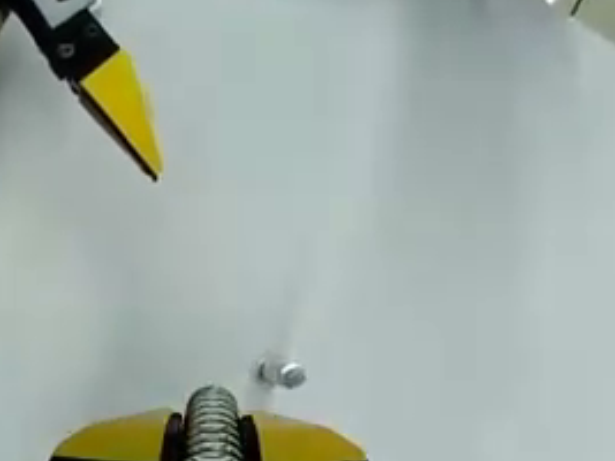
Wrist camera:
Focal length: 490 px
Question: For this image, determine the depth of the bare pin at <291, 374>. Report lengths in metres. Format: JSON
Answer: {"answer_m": 0.203}

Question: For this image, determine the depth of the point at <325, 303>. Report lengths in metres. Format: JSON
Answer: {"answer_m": 0.275}

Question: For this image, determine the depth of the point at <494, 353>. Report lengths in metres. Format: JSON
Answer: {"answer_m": 0.295}

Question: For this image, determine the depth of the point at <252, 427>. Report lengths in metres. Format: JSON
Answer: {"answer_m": 0.107}

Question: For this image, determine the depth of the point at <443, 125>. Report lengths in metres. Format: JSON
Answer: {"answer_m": 0.329}

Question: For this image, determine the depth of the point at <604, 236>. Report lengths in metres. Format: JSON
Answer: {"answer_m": 0.349}

